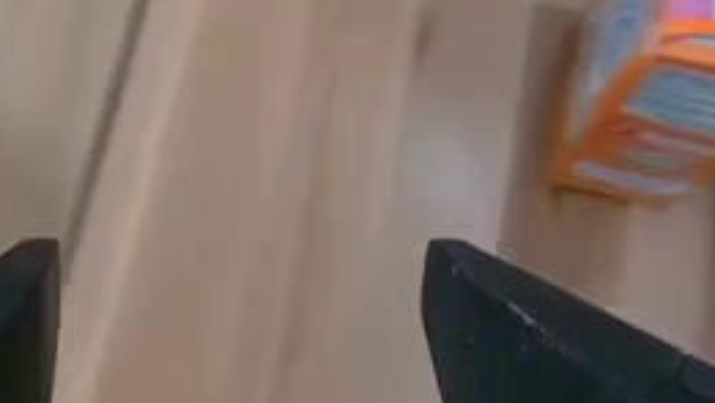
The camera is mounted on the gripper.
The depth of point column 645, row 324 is 14 in.
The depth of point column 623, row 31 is 11 in.
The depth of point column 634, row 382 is 3 in.
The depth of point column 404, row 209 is 14 in.
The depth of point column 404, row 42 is 15 in.
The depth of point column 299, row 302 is 13 in.
